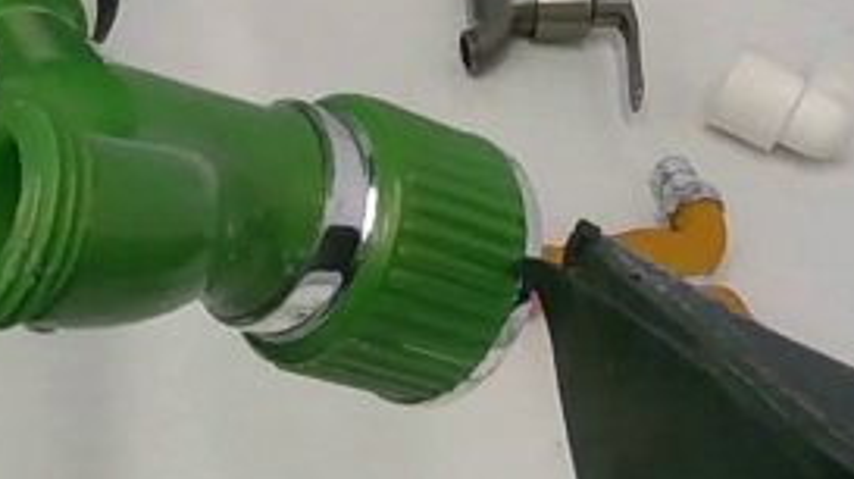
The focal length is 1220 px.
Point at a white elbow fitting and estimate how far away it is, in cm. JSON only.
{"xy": [771, 104], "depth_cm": 49.5}
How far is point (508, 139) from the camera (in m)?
0.509
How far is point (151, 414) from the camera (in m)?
0.411
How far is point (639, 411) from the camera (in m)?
0.118
